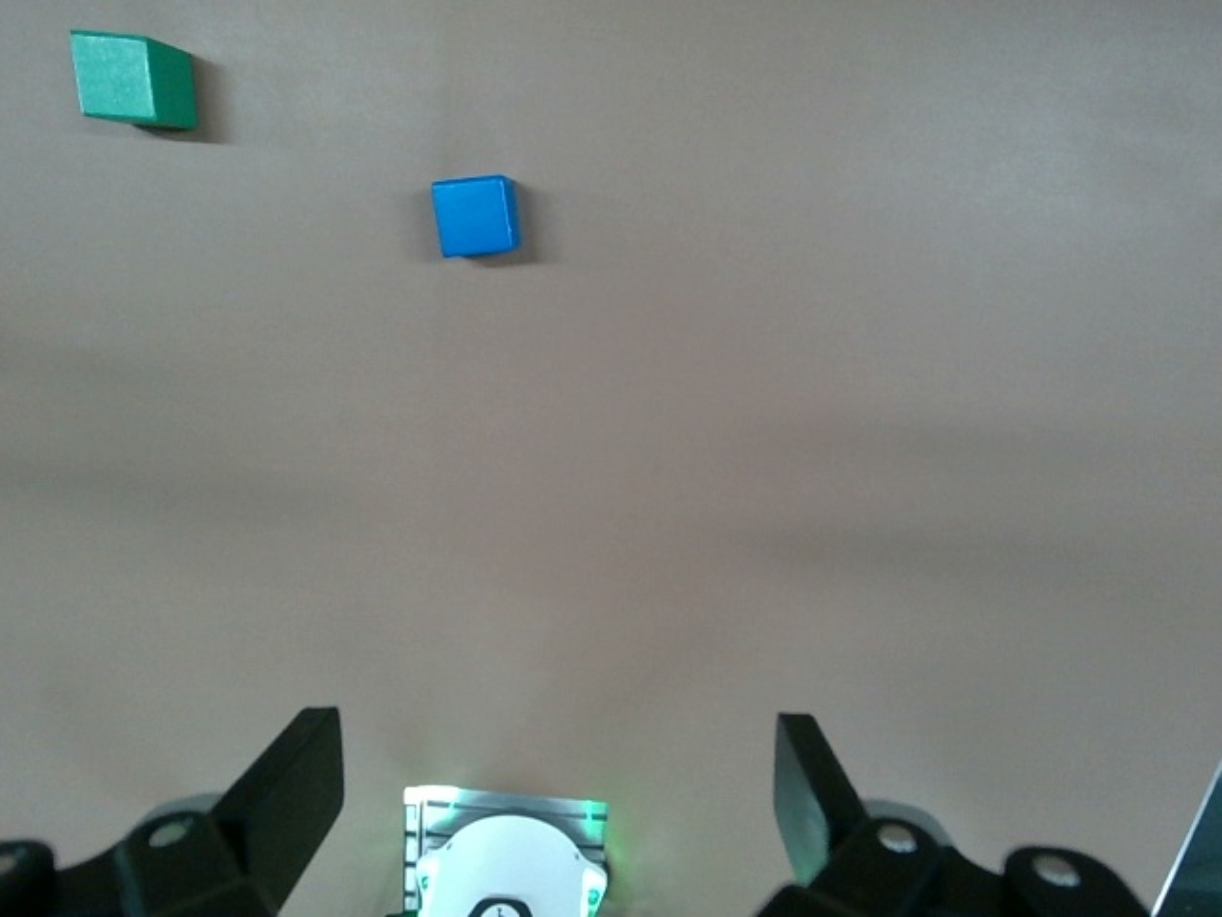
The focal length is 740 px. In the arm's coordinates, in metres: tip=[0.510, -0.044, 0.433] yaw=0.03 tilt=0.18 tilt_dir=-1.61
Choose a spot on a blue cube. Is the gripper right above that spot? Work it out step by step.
Blue cube: pixel (478, 209)
Going straight down, the gripper lands at: (602, 378)
Offset right in the picture ≈ -0.080 m
Offset up in the picture ≈ 0.125 m
Picture right, in the arm's axes = (cos(yaw), sin(yaw)) = (cos(0.03), sin(0.03)) = (1.000, 0.030)
Picture up, in the arm's axes = (-sin(yaw), cos(yaw)) = (-0.030, 1.000)
Move = offset right * picture right + offset up * picture up = -0.080 * (1.000, 0.030) + 0.125 * (-0.030, 1.000) = (-0.084, 0.123) m
New position = tip + move = (0.510, -0.044) + (-0.084, 0.123) = (0.426, 0.079) m
Length of the move = sqrt((-0.084)^2 + 0.123^2) = 0.149 m
Lined up (within 0.02 m)? 0.149 >= 0.02, so no
